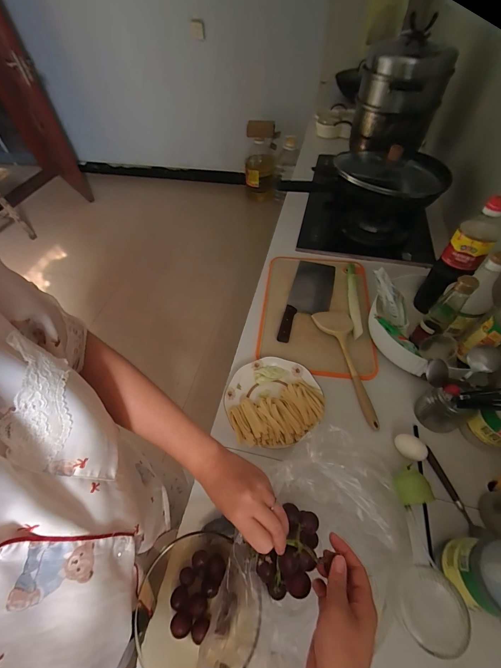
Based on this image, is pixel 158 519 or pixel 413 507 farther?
pixel 413 507

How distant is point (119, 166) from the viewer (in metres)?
2.253

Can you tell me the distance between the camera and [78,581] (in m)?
0.181

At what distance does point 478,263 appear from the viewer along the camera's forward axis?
58.6 cm

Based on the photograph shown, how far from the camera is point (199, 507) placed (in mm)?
477

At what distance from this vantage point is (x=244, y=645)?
304mm

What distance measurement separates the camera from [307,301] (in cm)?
77.8

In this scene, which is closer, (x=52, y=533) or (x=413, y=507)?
(x=52, y=533)

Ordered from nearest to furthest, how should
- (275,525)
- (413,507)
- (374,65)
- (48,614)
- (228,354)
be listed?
(48,614)
(275,525)
(413,507)
(374,65)
(228,354)

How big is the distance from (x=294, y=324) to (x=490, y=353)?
1.287ft

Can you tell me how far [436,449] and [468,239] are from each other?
0.423 meters

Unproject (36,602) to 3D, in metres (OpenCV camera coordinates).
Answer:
(-0.135, 0.170, 0.162)

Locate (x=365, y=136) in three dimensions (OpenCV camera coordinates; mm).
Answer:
(448, -767, 1124)

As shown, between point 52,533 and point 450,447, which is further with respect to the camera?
point 450,447

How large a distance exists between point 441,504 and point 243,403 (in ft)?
1.298

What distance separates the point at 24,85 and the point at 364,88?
185.3cm

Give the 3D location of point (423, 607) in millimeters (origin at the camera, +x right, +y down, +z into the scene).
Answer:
(200, 318, 303)

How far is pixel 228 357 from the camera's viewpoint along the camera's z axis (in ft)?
8.384

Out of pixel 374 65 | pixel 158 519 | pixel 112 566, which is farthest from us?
pixel 374 65

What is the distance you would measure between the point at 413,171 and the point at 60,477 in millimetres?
1207

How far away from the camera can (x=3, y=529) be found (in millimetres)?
155

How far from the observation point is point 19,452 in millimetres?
175

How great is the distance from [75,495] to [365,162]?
3.846 feet
